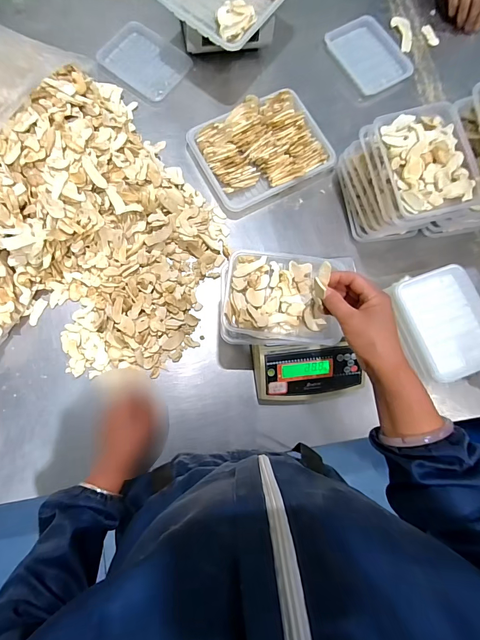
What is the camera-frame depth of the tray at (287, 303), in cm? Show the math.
Edges: (224, 270), (355, 269)
True size across the line of sight ≈ 20.7 cm
Size in pixels = √((355 − 224)² + (270 − 269)²) = 131 px
Focal length ≈ 340 px
Depth = focal length × true size / size in pixels = 340 × 20.7 / 131 = 53.7 cm
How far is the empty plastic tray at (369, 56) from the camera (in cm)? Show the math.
Edges: (345, 24), (393, 86)
True size across the line of sight ≈ 18.1 cm
Size in pixels = √((393 − 345)² + (86 − 24)²) = 78 px
Depth = focal length × true size / size in pixels = 340 × 18.1 / 78 = 78.9 cm
